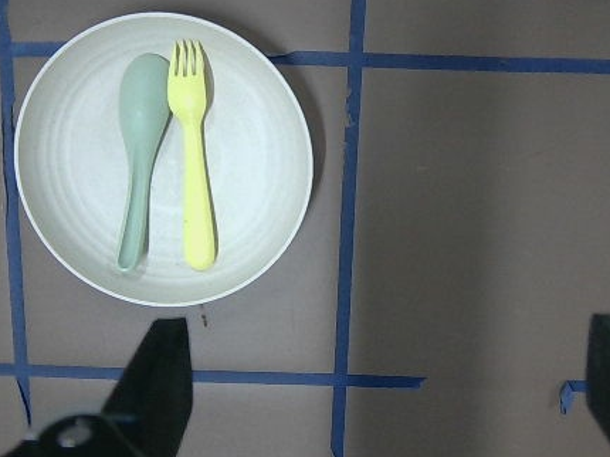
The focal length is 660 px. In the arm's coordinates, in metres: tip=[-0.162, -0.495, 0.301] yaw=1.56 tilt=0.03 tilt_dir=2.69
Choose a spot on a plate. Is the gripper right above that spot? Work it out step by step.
Plate: at (258, 145)
Where the gripper would land: (360, 147)
Error right in the picture: about -0.072 m
Error up in the picture: about 0.003 m
Picture right, in the arm's axes = (cos(yaw), sin(yaw)) = (cos(1.56), sin(1.56)) = (0.011, 1.000)
Picture up, in the arm's axes = (-sin(yaw), cos(yaw)) = (-1.000, 0.011)
Move = error right * picture right + error up * picture up = -0.072 * (0.011, 1.000) + 0.003 * (-1.000, 0.011) = (-0.004, -0.072) m
New position = tip + move = (-0.162, -0.495) + (-0.004, -0.072) = (-0.166, -0.567) m
Length of the move = sqrt((-0.004)^2 + (-0.072)^2) = 0.072 m
Lined up (within 0.02 m)? 0.072 >= 0.02, so no
